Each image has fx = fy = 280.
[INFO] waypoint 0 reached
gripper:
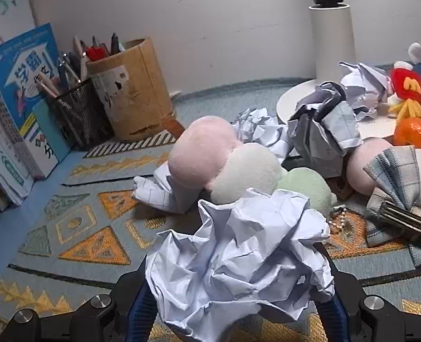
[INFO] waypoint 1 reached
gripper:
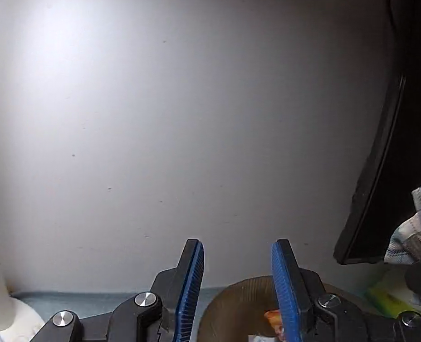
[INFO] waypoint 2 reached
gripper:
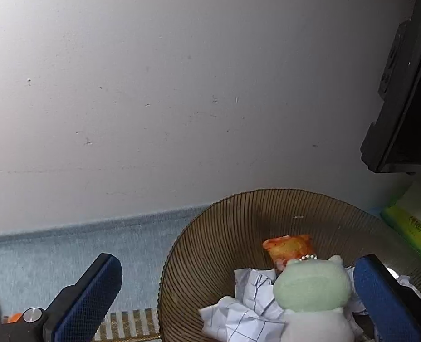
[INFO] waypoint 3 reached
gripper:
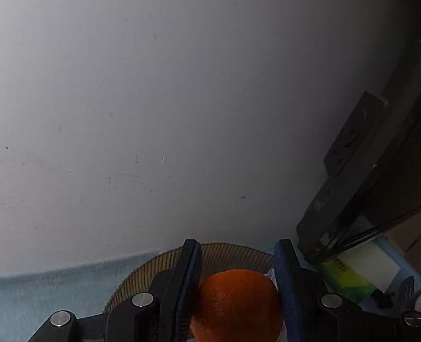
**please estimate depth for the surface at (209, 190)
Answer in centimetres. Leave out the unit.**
22.5

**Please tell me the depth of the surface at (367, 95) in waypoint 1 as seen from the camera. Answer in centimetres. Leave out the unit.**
29.4

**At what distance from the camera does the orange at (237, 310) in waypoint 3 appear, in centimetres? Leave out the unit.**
9.0

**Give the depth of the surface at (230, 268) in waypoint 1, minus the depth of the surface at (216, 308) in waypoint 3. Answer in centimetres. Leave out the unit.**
24.2

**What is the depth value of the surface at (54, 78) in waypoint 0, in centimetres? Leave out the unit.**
46.3

